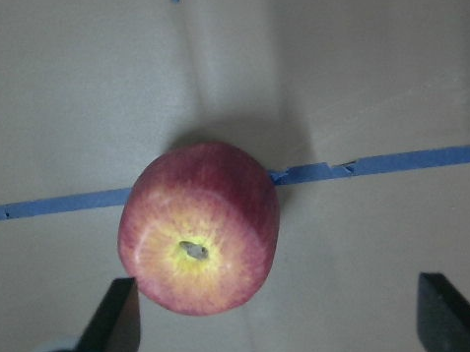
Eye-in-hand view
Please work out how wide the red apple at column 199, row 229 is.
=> The width across the red apple at column 199, row 229 works out to 6.8 cm.
